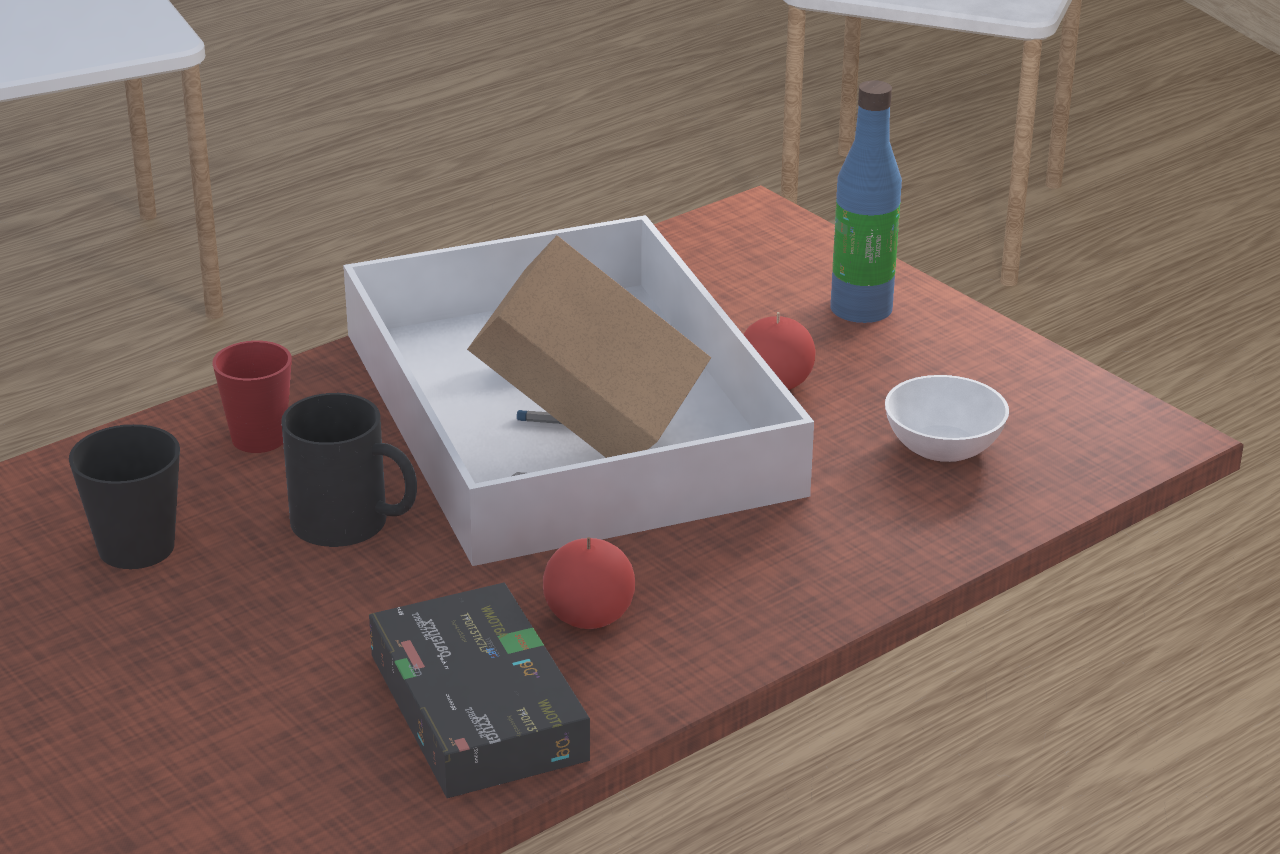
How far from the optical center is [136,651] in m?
1.857

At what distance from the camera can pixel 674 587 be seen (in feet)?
6.342

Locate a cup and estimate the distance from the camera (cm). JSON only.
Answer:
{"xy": [254, 392], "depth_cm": 205.6}

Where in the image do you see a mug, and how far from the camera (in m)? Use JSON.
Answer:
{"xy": [339, 470], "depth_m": 1.940}

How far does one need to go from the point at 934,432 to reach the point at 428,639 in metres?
0.550

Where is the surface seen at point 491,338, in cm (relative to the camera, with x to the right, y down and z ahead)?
(-12.5, -7.4, 201.9)

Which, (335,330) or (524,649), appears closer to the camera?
(524,649)

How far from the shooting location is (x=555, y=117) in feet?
14.707

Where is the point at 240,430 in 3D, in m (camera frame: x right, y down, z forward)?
(-0.346, 0.003, 2.085)

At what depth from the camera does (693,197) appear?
13.800 feet

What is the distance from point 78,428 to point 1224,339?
177.5cm

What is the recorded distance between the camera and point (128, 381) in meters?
3.667

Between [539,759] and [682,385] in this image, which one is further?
[682,385]

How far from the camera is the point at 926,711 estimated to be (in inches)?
118.27

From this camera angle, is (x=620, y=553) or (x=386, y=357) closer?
(x=620, y=553)

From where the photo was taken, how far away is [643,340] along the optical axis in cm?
204.4

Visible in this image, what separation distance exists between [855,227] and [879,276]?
0.189ft

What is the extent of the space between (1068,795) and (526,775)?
129.8 cm

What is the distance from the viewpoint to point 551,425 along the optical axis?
213.4cm
